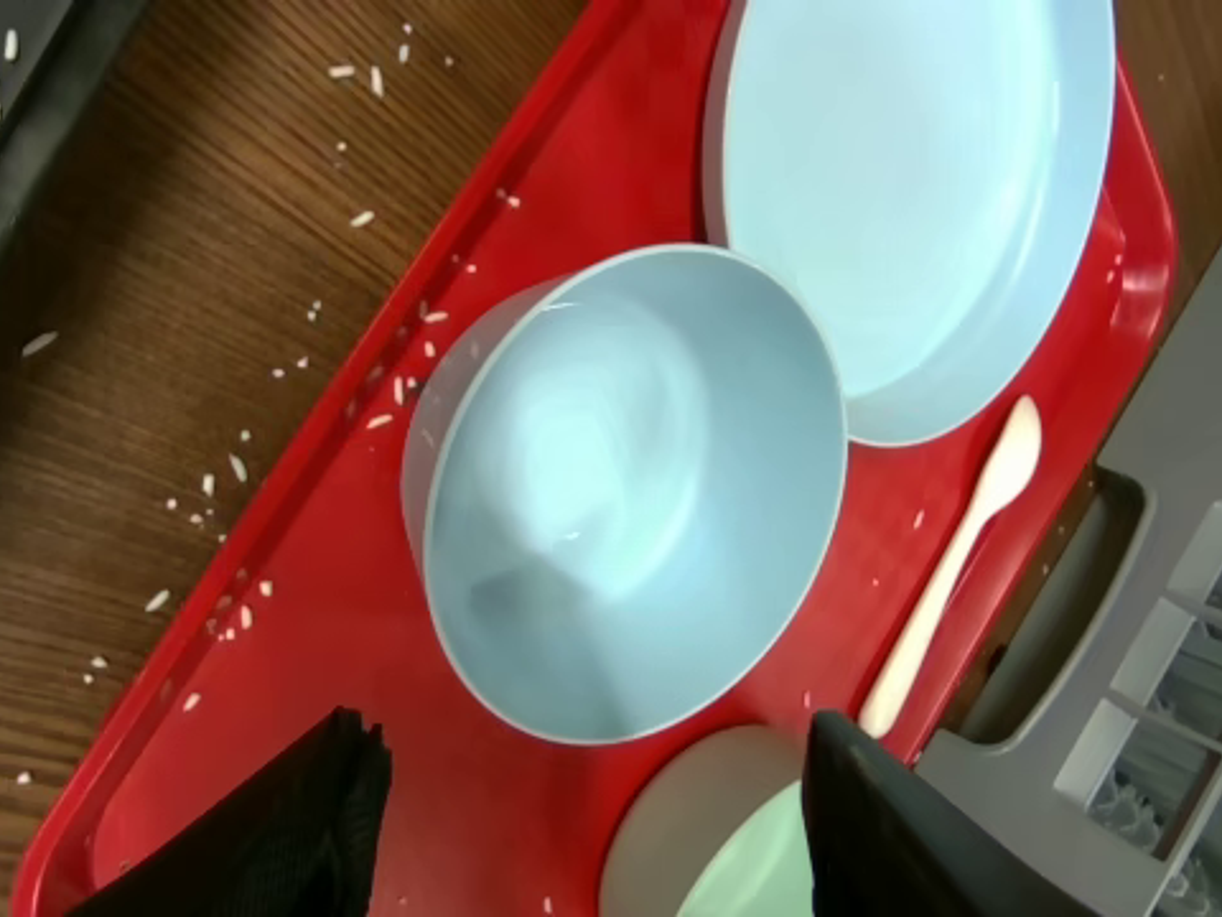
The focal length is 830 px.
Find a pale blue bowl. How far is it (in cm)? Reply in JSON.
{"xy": [630, 436], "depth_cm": 23.7}
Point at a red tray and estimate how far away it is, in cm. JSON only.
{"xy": [505, 801], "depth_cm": 25.1}
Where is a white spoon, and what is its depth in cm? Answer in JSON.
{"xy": [1009, 469], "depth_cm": 34.4}
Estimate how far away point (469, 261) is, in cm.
20.0
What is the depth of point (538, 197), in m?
0.20
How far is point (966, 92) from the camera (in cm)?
27.7
